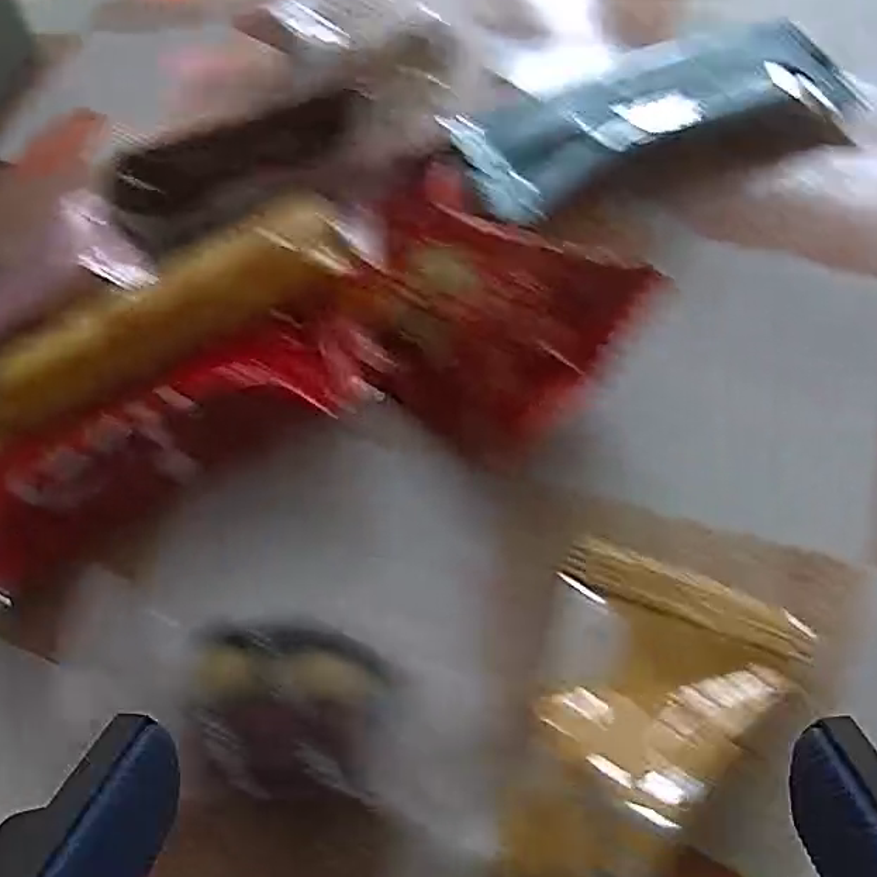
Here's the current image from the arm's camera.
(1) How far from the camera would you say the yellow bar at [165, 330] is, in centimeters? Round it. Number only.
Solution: 15
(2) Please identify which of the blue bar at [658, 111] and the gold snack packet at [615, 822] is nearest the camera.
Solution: gold snack packet
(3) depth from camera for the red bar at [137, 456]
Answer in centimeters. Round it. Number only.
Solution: 15
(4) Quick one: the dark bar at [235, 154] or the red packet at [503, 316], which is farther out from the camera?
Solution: dark bar
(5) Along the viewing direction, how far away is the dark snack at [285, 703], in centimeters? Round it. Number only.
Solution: 13
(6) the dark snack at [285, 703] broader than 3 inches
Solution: nope
